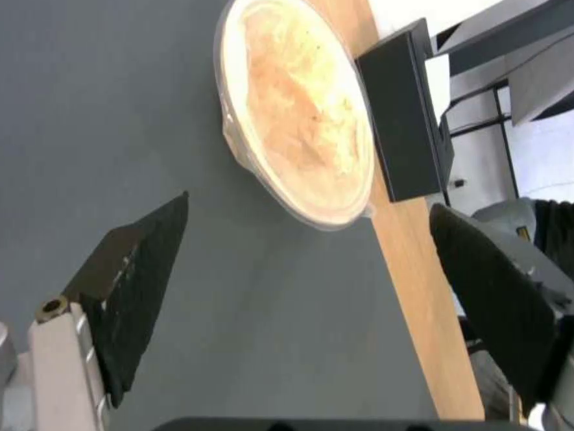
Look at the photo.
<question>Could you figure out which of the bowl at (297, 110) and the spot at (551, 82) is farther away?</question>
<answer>the spot at (551, 82)</answer>
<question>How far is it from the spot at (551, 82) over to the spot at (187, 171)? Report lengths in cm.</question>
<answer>169.5 cm</answer>
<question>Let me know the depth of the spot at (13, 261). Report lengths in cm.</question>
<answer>16.4 cm</answer>
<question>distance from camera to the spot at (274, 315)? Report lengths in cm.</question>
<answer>30.7 cm</answer>
